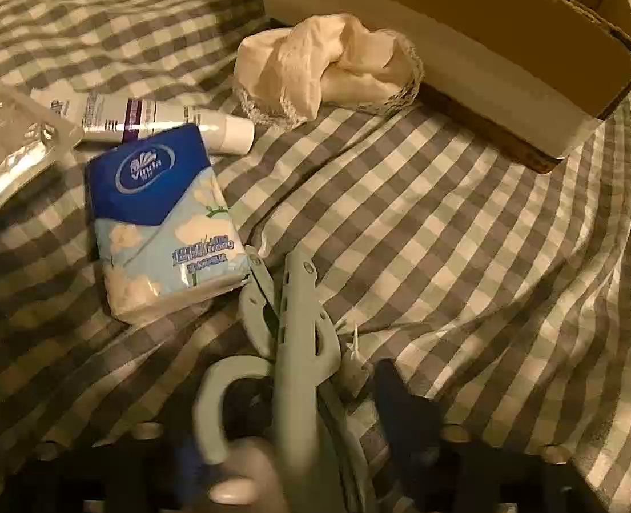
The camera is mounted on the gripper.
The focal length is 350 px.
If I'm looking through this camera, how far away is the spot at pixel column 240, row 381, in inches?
About 4.1 inches
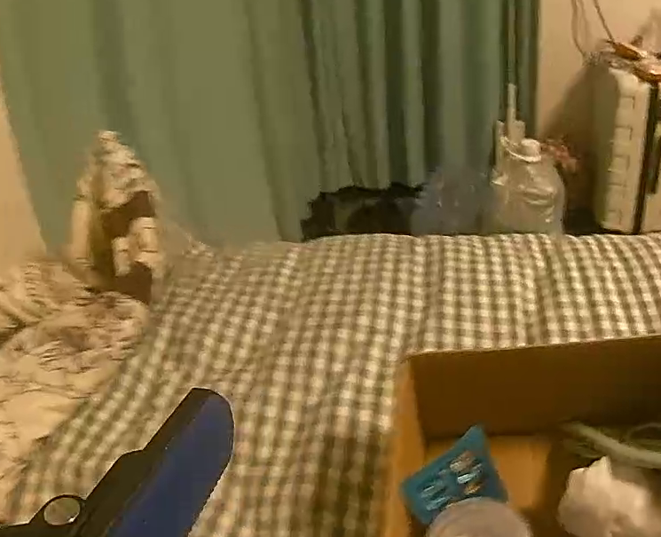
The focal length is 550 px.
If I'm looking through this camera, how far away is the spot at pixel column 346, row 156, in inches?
About 92.8 inches
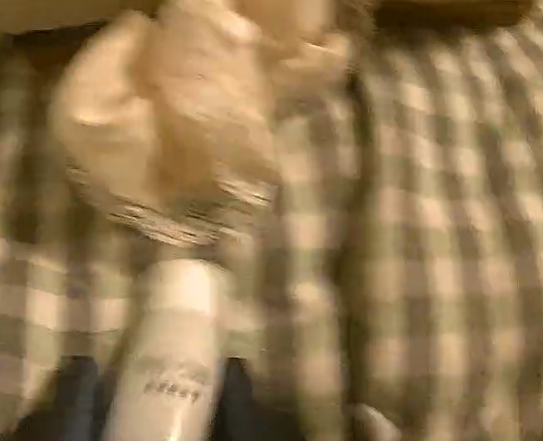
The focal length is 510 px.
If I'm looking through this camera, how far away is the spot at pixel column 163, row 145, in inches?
About 4.6 inches
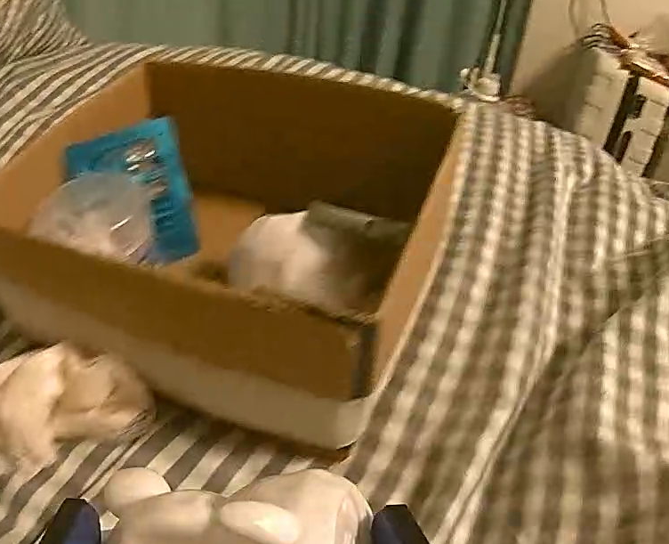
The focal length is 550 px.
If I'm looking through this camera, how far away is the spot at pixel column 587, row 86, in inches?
About 60.6 inches
